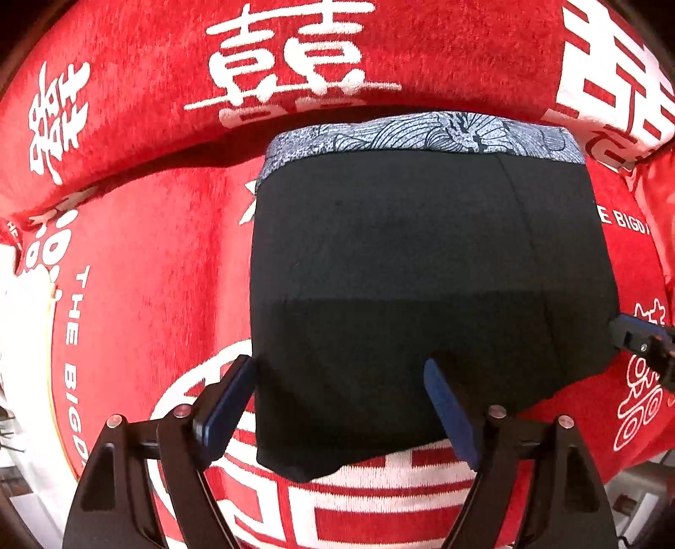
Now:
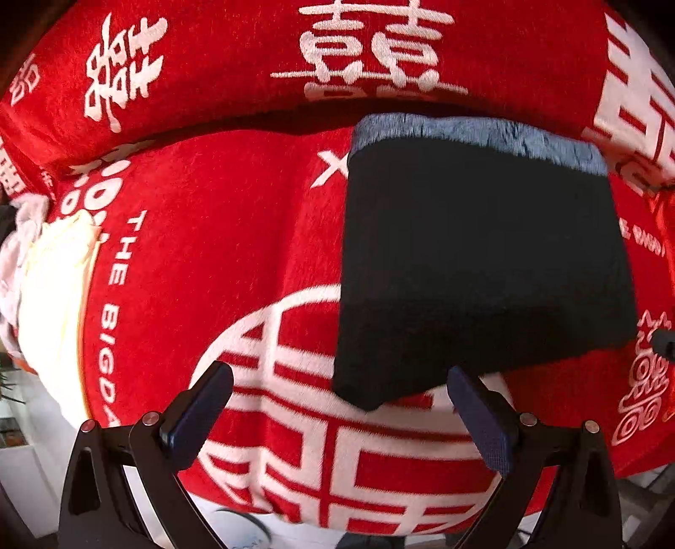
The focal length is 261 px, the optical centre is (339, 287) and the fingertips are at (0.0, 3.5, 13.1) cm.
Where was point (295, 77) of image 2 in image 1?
[207, 105]
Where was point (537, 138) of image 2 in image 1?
[494, 128]
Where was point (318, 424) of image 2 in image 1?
[268, 483]
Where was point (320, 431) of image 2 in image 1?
[271, 490]
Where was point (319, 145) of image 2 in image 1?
[247, 175]
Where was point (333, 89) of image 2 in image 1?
[248, 112]
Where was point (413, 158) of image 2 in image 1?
[330, 177]
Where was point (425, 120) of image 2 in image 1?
[343, 130]
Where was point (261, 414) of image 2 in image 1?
[219, 469]
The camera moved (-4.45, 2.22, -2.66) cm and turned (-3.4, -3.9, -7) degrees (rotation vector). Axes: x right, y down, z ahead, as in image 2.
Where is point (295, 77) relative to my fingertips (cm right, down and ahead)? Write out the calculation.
Match in image 1: (207, 105)
Lens distortion: too large to triangulate
Estimated depth ≈ 20.3 cm
Right of the camera ≈ -4.6 cm
Down from the camera ≈ -21.9 cm
From the fingertips = (right, down, depth) − fingertips = (-4.6, -21.9, 20.3) − (0.0, 3.5, 13.1) = (-4.6, -25.4, 7.2) cm
Is that point where the fingertips would close? no
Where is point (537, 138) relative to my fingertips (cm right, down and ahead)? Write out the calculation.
Match in image 1: (494, 128)
Lens distortion: too large to triangulate
Estimated depth ≈ 14.9 cm
Right of the camera ≈ 17.2 cm
Down from the camera ≈ -12.9 cm
From the fingertips = (right, down, depth) − fingertips = (17.2, -12.9, 14.9) − (0.0, 3.5, 13.1) = (17.2, -16.4, 1.8) cm
Is that point where the fingertips would close? no
